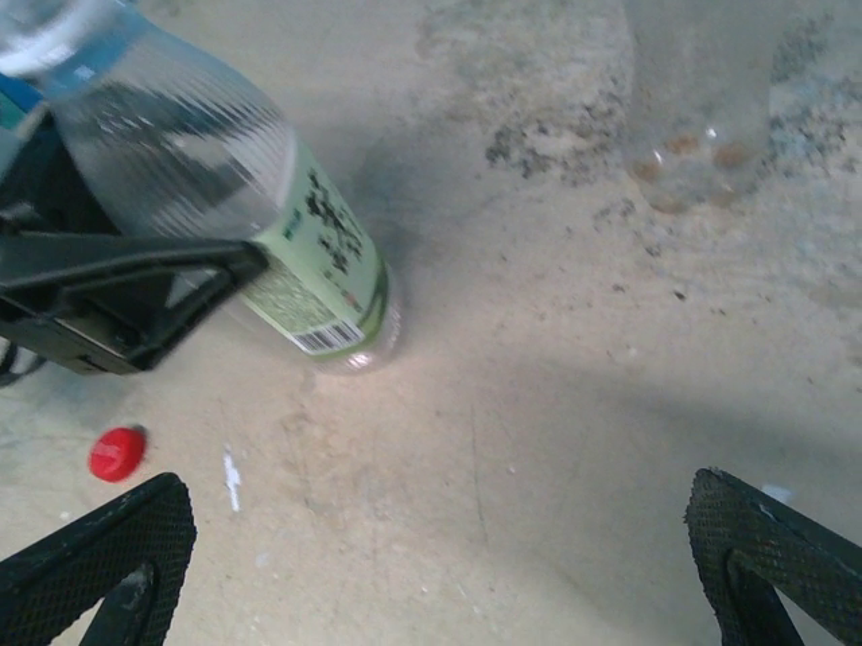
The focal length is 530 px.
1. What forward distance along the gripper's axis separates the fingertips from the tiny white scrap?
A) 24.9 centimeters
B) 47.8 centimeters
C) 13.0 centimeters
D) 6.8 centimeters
C)
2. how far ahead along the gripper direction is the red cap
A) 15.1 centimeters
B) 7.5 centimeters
A)
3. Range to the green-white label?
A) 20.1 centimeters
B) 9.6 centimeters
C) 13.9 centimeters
A)
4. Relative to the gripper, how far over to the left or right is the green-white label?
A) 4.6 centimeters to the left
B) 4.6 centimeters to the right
A)
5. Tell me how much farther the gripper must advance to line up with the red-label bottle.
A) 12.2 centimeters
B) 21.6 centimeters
B)
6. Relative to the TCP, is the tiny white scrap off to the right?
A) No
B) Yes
A)
